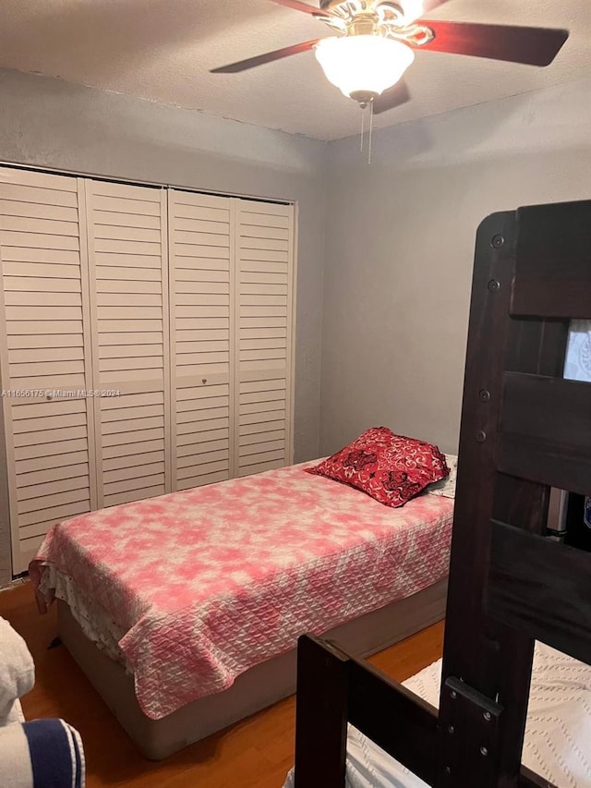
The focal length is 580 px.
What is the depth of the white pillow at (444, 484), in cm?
290.0
